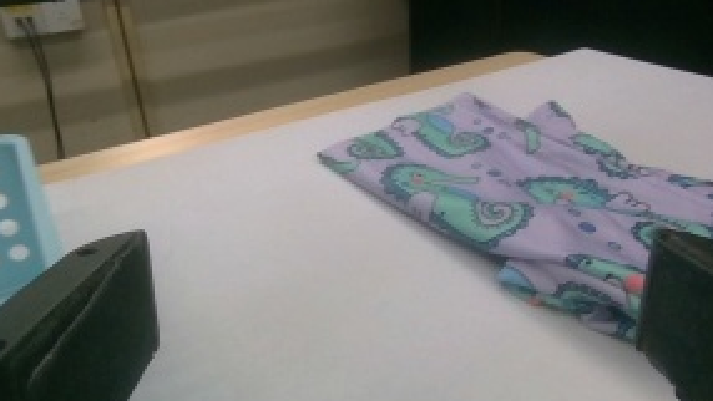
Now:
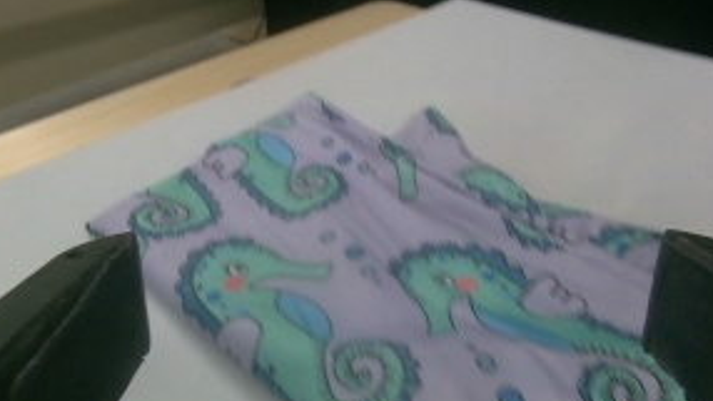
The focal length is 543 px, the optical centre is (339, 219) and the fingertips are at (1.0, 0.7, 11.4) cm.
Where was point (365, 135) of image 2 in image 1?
[504, 116]
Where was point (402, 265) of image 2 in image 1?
[525, 183]
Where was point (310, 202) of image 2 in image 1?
[464, 150]
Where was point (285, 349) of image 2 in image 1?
[451, 205]
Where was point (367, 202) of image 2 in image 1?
[503, 153]
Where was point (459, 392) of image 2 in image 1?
[556, 219]
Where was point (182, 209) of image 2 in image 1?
[379, 149]
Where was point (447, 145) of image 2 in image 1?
[563, 122]
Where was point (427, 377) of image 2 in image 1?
[537, 212]
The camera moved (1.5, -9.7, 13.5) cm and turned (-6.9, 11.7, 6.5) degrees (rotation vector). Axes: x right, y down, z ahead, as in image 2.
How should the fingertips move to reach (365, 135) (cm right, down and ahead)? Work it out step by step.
Match in image 1: (504, 116)
Lens distortion: small
Without the rotation = (504, 116) rotated by (6.9, -11.7, -6.5) degrees = (376, 40)
Disparity in y = 40 − 135 = -95 px
Pixels from centre = 40 − 219 = -179 px
Depth = (focal length × move down − pixels from centre × move ahead) ÷ disparity = (543 × (-9.7) − (-179) × 13.5) ÷ (-95) = (-5267.1 − (-2416.5)) ÷ (-95) = -2850.6 ÷ (-95) = 30.0 cm
Right of the camera = (x − centre x) × depth ÷ focal length = (365 − 339) × 30.0 ÷ 543 = 1.4 cm
Down from the camera = (y − centre y) × depth ÷ focal length = (135 − 219) × 30.0 ÷ 543 = -4.6 cm
Offset = (right, down, depth) − fingertips = (1.4, -4.6, 30.0) − (1.0, 0.7, 11.4) = (0.4, -5.3, 18.6) cm
Would the fingertips close on that exact spot? no
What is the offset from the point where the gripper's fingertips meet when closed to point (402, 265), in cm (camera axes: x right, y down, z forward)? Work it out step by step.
Match in image 1: (525, 183)
Lens distortion: small
Without the rotation = (525, 183) rotated by (6.9, -11.7, -6.5) degrees = (401, 105)
Disparity in y = 105 − 265 = -160 px
Pixels from centre = 105 − 219 = -114 px
Depth = (focal length × move down − pixels from centre × move ahead) ÷ disparity = (543 × (-9.7) − (-114) × 13.5) ÷ (-160) = (-5267.1 − (-1539)) ÷ (-160) = -3728.1 ÷ (-160) = 23.3 cm
Right of the camera = (x − centre x) × depth ÷ focal length = (402 − 339) × 23.3 ÷ 543 = 2.7 cm
Down from the camera = (y − centre y) × depth ÷ focal length = (265 − 219) × 23.3 ÷ 543 = 2.0 cm
Offset = (right, down, depth) − fingertips = (2.7, 2.0, 23.3) − (1.0, 0.7, 11.4) = (1.7, 1.3, 11.9) cm
Would the fingertips close on that exact spot? no
